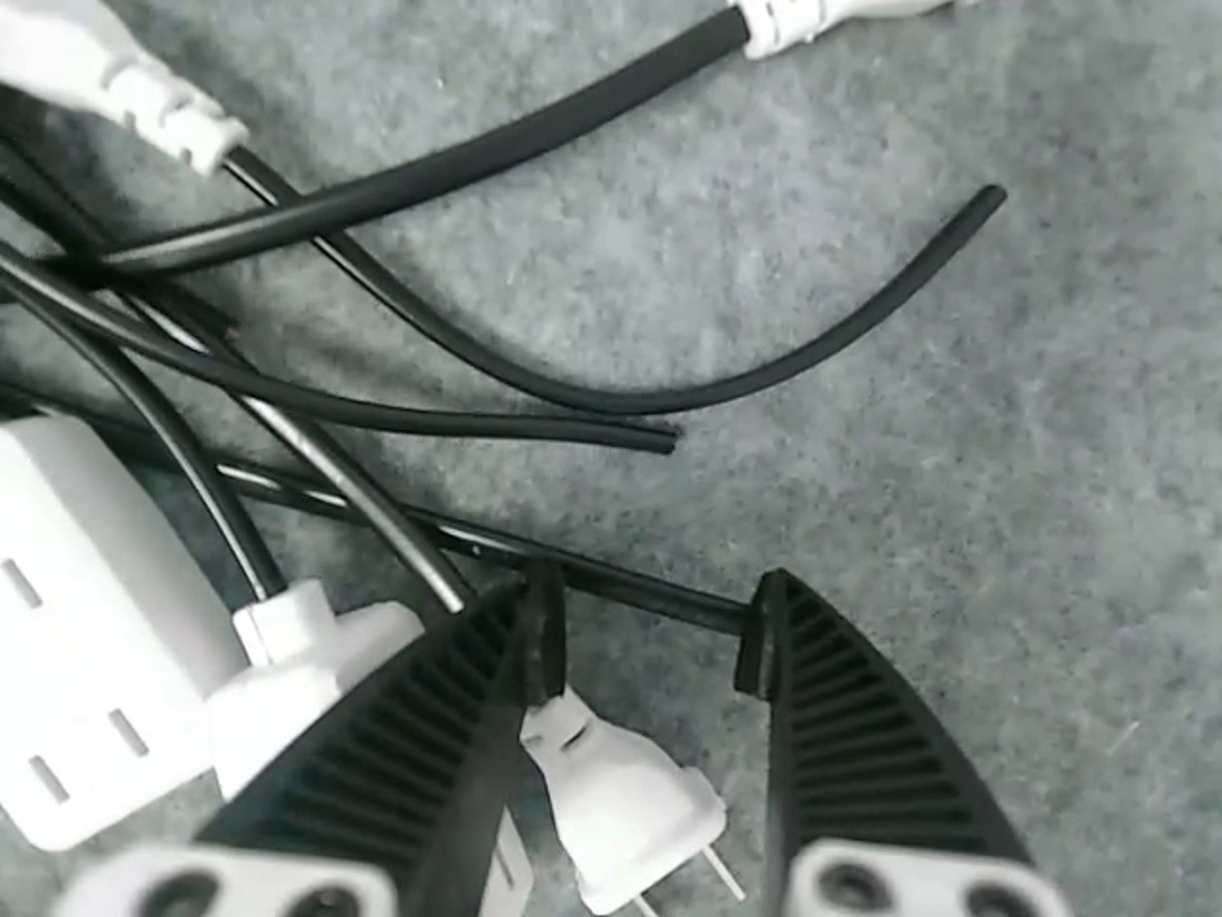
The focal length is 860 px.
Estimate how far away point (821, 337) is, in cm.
13.1
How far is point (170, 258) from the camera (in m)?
0.113
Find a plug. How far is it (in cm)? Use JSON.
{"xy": [634, 812], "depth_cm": 11.9}
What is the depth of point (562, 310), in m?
0.128
